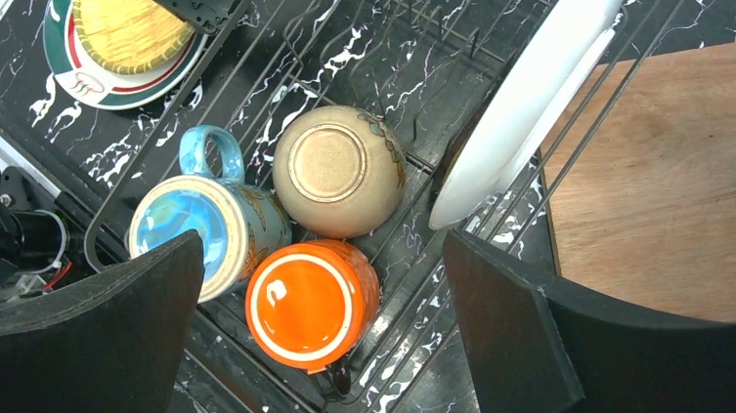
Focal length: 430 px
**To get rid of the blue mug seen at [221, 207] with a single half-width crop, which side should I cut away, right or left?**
left

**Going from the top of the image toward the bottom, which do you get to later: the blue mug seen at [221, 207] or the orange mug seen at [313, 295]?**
the orange mug

